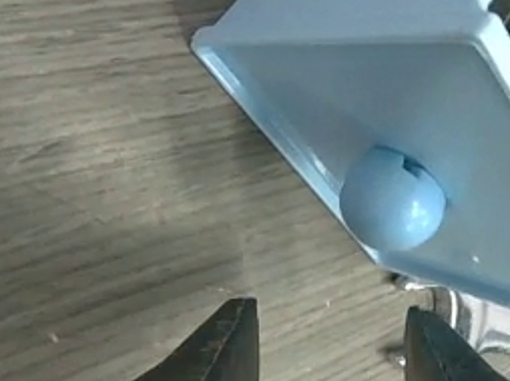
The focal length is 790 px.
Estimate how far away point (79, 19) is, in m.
0.138
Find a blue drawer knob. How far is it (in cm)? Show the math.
Location: (390, 197)
Endpoints: (353, 166), (427, 240)
Span in the image = sqrt((427 - 353)^2 + (240 - 166)^2) = 105 px
Physical span ≈ 1.9 cm
Depth = focal length * physical span / span in the image = 790 * 1.9 / 105 = 14.3 cm
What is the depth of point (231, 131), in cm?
16.1
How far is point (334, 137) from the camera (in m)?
0.149
